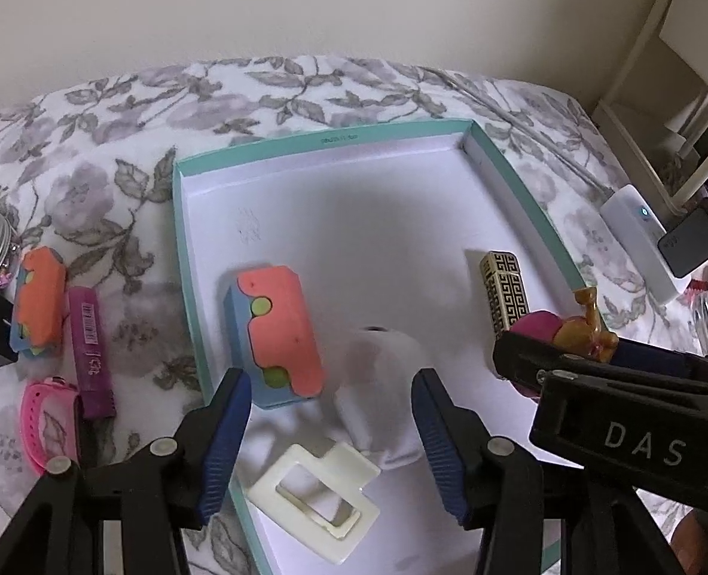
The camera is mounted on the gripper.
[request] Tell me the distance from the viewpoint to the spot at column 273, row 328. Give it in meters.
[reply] 0.173 m.
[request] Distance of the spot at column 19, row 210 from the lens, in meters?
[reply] 0.201 m.
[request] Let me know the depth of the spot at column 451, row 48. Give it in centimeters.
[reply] 35.3 cm.
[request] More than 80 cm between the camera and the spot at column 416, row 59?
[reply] No.
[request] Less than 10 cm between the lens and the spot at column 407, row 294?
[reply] No.
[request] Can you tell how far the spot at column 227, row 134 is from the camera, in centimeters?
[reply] 25.6 cm.
